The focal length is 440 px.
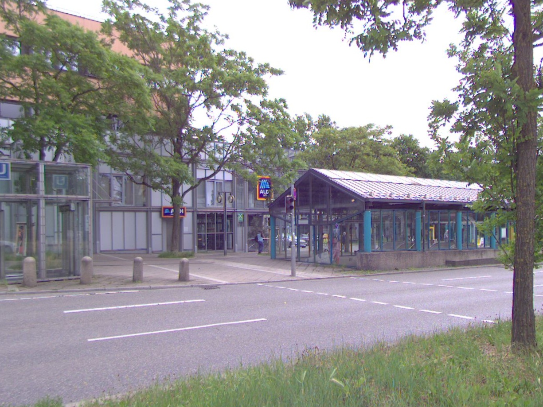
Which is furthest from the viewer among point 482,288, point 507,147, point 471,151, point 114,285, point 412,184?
point 412,184

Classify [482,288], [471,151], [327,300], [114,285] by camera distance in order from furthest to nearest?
[114,285], [482,288], [327,300], [471,151]

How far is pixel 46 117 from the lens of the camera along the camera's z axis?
15.5 meters

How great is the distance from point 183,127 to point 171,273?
35.7 ft

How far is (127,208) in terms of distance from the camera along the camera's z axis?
28975 millimetres

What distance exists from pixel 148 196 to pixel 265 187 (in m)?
9.43

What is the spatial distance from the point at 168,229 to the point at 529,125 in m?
28.4

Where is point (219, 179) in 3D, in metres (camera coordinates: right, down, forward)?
(-3.89, -1.73, 33.23)

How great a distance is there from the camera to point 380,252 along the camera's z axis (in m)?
18.9

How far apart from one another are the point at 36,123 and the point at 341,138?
24.2 metres

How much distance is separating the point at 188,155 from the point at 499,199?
22647 mm

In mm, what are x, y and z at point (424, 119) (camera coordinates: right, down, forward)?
(1801, -945, 5134)

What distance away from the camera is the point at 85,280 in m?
12.9

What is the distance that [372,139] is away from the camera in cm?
3319

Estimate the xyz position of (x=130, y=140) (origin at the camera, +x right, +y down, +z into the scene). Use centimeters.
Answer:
(-769, -329, 2425)

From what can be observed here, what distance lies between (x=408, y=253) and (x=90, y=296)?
1424 cm

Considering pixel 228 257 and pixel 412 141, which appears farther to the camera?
pixel 412 141

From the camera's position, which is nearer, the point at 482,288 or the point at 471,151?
the point at 471,151

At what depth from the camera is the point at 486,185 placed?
484 cm

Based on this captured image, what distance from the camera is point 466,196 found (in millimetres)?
4685

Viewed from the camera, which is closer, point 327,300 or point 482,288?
point 327,300

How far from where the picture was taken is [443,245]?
2210cm

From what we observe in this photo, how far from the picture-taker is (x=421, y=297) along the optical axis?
31.9 ft
